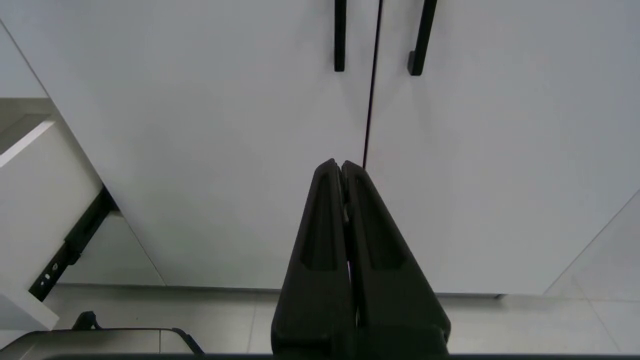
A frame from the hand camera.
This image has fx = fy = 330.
Report the depth value at pixel (86, 142). Use a full sentence.
The range from the camera to pixel (86, 142) is 41.7 centimeters.

Give me the difference in range between pixel (97, 254) and pixel (433, 125), the first being farther. Use a full sentence.
With pixel (433, 125) set to zero depth, pixel (97, 254) sits at 22.2 centimeters.

Verify: pixel (320, 42) has smaller depth from the camera than pixel (334, 113).
Yes

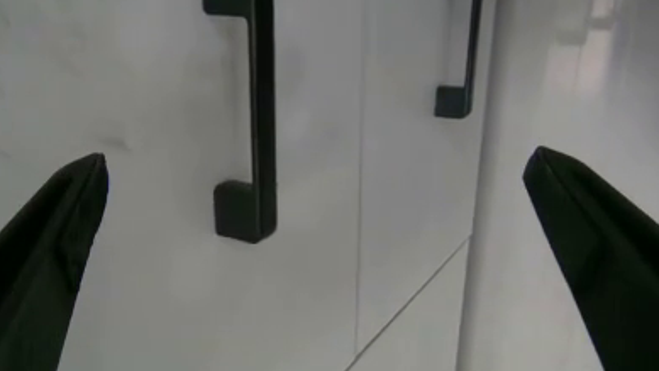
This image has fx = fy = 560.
Report the depth value at pixel (63, 224). Use a full sentence.
The range from the camera to pixel (63, 224) is 9.4 centimeters.

Verify: pixel (207, 158) has smaller depth from the camera than pixel (607, 221).
No

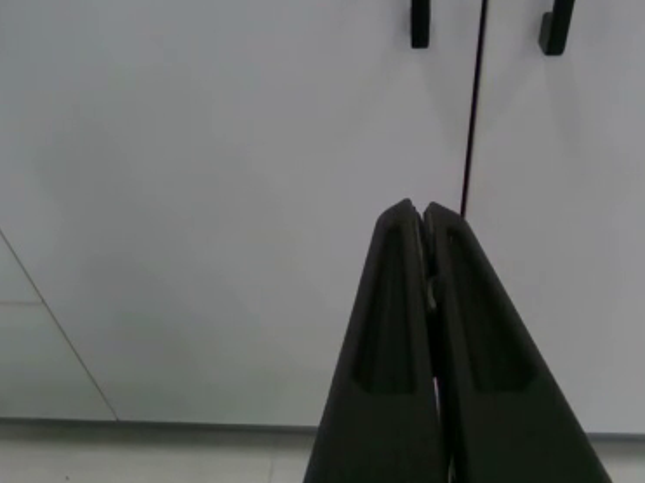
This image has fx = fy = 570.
Report the depth value at pixel (644, 155). Use a full sentence.
The range from the camera to pixel (644, 155) is 35.3 centimeters.

Verify: pixel (127, 101) has smaller depth from the camera than pixel (569, 336).
Yes

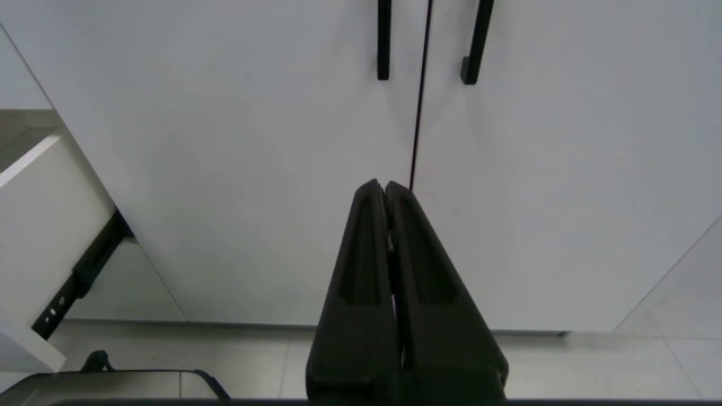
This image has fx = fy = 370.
Report the depth value at pixel (173, 361). Use a full sentence.
The range from the camera to pixel (173, 361) is 69.6 centimeters.

Verify: pixel (289, 109) has smaller depth from the camera than pixel (208, 250).
Yes

